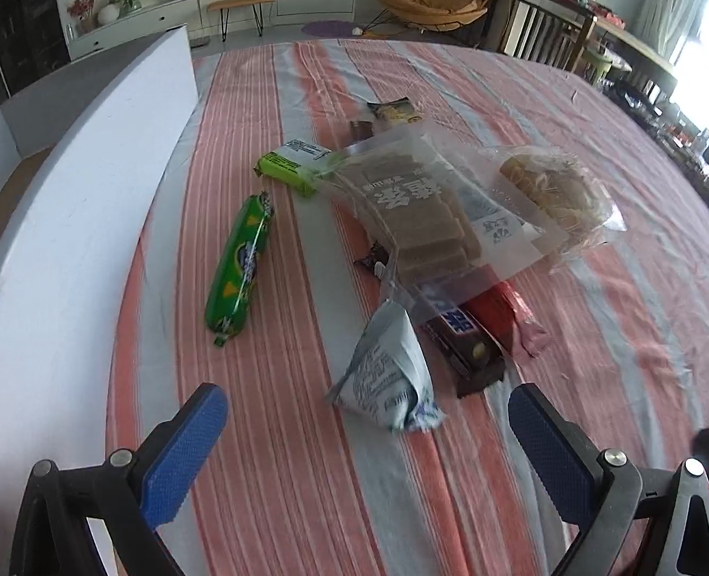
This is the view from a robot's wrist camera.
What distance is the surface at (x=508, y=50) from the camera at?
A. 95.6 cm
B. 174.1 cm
B
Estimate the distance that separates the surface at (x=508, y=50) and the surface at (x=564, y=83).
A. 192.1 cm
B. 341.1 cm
A
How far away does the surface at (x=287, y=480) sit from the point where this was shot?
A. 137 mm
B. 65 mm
A
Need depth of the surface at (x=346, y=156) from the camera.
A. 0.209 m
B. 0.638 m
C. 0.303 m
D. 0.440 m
A
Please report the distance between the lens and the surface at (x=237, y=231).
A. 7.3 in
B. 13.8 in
A
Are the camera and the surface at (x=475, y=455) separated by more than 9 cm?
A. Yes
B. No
A
